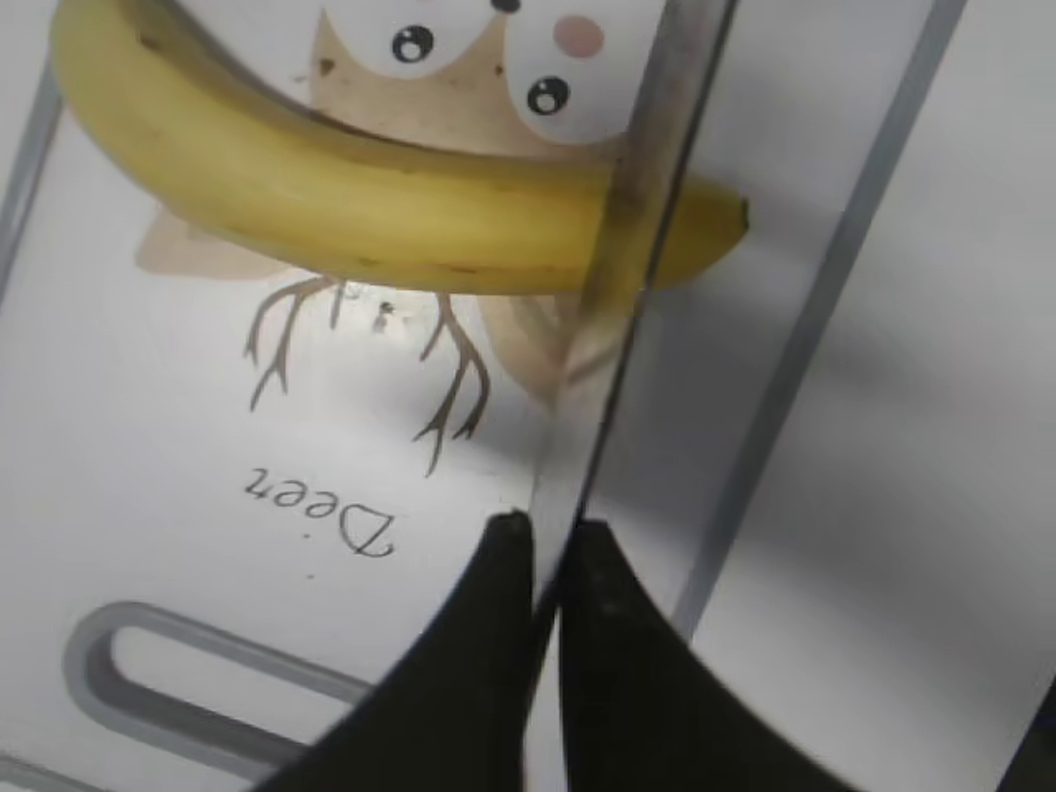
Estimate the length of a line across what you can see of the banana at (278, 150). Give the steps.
Actual size ≈ 14.2 cm
Opposite edges: (54, 65), (586, 267)
Apparent size = √((586 − 54)² + (267 − 65)²) = 569 px
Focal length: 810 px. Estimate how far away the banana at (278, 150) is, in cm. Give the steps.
Distance from the camera = focal length × actual size / apparent size = 810 × 14.2 / 569 = 20.2 cm
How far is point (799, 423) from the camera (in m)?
0.24
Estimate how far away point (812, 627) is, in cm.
25.1
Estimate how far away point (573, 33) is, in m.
0.22
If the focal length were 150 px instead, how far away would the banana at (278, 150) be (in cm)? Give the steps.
Distance from the camera = focal length × actual size / apparent size = 150 × 14.2 / 569 = 3.7 cm
